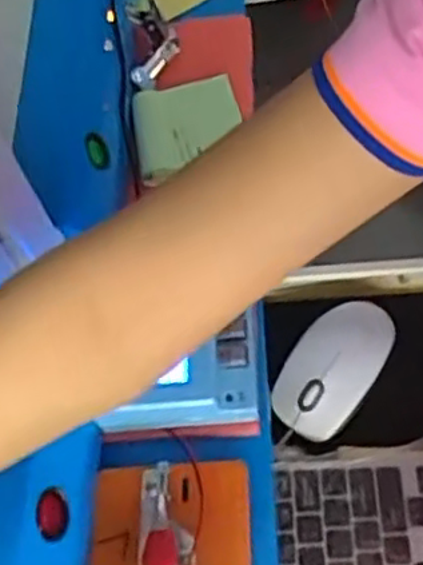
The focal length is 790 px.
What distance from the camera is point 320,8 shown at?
890 millimetres

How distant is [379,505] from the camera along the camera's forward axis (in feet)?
1.750

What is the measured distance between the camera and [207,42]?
61.8cm

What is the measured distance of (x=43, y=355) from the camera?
307 millimetres

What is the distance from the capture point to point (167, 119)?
0.594 meters

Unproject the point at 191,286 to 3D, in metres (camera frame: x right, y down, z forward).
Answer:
(-0.007, 0.001, 0.297)

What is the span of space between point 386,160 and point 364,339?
11.56 inches

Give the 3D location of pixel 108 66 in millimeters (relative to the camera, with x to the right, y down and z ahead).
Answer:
(-75, -159, 575)

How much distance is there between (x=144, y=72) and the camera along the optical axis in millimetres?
613

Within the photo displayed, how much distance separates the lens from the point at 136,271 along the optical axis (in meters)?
0.297

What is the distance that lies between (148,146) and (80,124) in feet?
0.215

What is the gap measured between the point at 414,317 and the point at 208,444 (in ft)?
0.626

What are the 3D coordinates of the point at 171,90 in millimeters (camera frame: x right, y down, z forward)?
(-31, -149, 603)

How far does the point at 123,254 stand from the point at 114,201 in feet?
0.779

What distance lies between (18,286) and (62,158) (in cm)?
22.3

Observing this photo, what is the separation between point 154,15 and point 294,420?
323mm

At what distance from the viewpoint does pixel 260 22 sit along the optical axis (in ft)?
2.898

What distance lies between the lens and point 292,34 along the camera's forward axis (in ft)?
2.954
